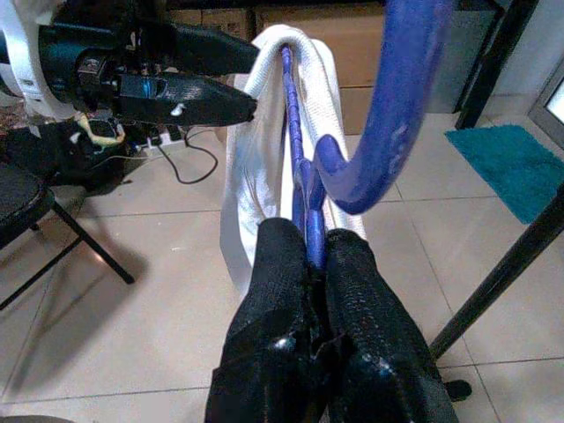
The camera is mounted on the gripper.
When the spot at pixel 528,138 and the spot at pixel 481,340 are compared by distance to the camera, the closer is the spot at pixel 481,340.
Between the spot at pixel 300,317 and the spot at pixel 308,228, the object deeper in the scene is the spot at pixel 308,228.
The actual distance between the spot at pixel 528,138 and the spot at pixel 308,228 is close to 151.4 centimetres.
